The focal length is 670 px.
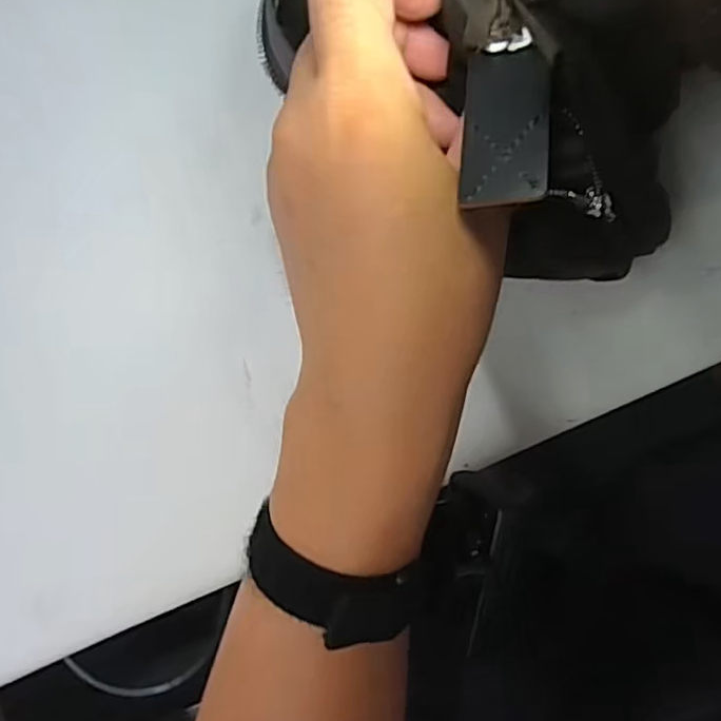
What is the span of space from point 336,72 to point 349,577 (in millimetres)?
149

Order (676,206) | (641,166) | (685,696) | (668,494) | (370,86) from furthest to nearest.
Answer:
(668,494) → (685,696) → (676,206) → (641,166) → (370,86)

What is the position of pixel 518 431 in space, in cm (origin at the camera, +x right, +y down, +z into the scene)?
(8.0, 3.6, 33.2)

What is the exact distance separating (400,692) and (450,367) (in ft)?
0.492

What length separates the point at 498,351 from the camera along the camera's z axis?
0.335 m

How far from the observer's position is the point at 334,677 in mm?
253

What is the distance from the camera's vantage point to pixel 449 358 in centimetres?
20.0

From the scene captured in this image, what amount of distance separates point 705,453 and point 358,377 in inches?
15.66

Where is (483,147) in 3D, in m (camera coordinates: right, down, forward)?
(0.036, -0.062, 0.193)

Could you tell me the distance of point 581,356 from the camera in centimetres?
33.1

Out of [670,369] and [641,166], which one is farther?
[670,369]

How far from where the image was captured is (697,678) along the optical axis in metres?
0.423

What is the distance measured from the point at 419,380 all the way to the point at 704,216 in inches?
8.06

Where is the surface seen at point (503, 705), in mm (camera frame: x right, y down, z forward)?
(94, 228, 425)

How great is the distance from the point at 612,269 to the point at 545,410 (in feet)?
0.258

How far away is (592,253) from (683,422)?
0.283 m

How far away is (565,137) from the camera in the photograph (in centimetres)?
23.4

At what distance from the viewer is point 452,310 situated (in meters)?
0.195

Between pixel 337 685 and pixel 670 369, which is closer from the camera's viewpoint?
pixel 337 685

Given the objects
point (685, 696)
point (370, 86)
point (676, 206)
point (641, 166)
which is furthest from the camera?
point (685, 696)

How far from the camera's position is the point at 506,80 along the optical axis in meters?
0.200

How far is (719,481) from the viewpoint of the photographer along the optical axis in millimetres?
478

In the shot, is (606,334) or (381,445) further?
(606,334)
